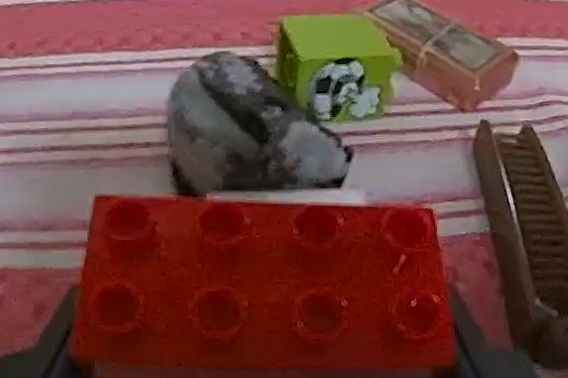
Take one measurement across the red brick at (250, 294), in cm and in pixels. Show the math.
Physical size ~ 6.1 cm
Edges: (77, 289), (450, 301)
Size in pixels = sqrt((450 - 77)**2 + (301 - 289)**2) = 373 px
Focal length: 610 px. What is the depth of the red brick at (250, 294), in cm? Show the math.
Distance from the camera = focal length * physical size / size in pixels = 610 * 6.1 / 373 = 10.0 cm
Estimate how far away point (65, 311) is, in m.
0.098
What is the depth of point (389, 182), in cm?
21.3
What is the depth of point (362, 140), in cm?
22.9
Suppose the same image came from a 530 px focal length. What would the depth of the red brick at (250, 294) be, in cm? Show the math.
Distance from the camera = focal length * physical size / size in pixels = 530 * 6.1 / 373 = 8.7 cm
